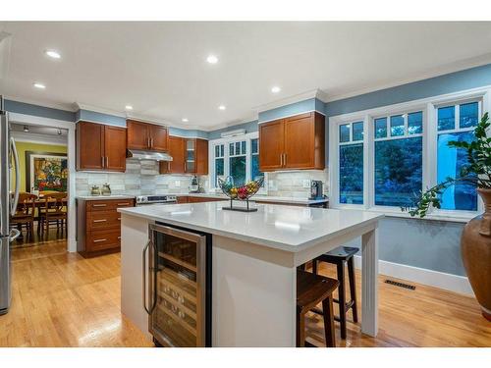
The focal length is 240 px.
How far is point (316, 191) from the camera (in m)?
3.705
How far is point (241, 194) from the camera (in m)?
2.073
